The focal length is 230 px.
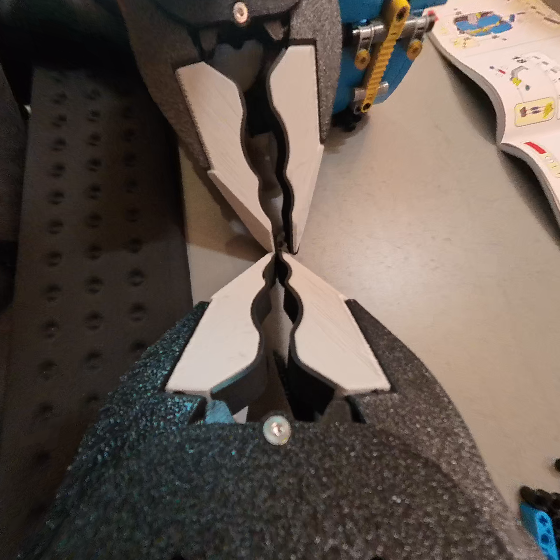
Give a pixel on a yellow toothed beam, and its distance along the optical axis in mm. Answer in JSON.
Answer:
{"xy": [385, 54], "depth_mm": 138}

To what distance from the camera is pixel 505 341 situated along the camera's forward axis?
15.1 cm

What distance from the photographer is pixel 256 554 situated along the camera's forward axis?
0.037m

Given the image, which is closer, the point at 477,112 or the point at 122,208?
the point at 122,208

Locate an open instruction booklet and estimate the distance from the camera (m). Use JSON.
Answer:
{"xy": [515, 91], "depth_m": 0.185}

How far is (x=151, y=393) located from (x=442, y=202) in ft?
0.707

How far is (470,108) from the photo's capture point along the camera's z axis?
20.5cm

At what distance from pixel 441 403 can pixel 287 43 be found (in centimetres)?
15.3

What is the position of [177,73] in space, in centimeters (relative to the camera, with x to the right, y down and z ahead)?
(-4.4, -8.9, 10.1)

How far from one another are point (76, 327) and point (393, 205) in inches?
8.73

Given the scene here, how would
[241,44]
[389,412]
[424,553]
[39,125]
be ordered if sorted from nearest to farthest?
[424,553], [389,412], [241,44], [39,125]

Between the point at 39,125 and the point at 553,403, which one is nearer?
the point at 553,403

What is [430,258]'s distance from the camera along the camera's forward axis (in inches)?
6.57

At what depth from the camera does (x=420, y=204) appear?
0.179m

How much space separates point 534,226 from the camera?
0.570ft

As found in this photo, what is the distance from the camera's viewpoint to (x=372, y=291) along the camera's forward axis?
160mm

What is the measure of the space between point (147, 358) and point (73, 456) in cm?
9.6

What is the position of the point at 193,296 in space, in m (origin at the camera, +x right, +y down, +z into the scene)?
(-0.058, 0.011, 0.158)

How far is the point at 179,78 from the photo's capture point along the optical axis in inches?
4.00
